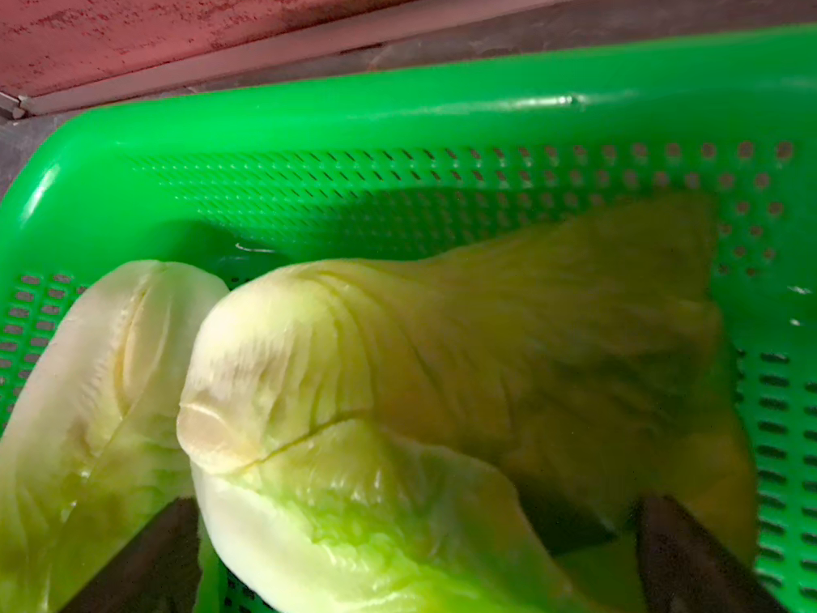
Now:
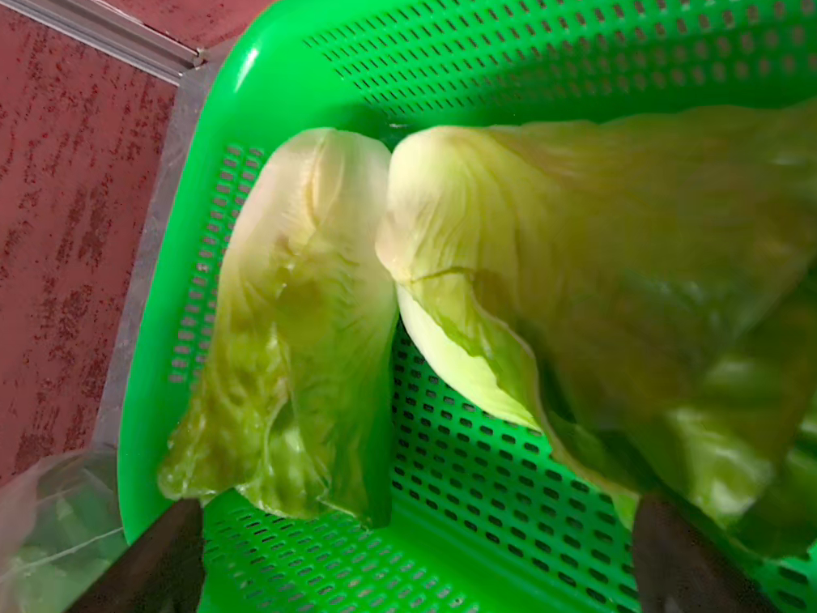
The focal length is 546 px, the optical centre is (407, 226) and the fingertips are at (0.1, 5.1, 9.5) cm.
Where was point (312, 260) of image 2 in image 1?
[116, 463]
